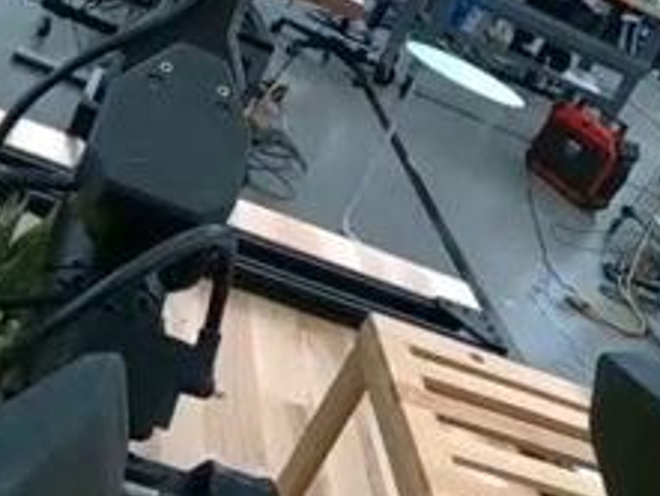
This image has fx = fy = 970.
1. Where along the depth axis is the surface at (527, 141), counting from the camera, in m? Return JSON.
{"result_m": 4.59}
2. Where along the depth axis is the surface at (177, 195), counting from the camera, in m? Return JSON.
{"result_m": 0.34}
3. Where along the depth axis is the surface at (640, 73), counting from the camera, in m? Return JSON.
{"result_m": 4.40}
4. Where along the depth axis is the surface at (413, 315), counting from the camera, in m? Return JSON.
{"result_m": 0.87}
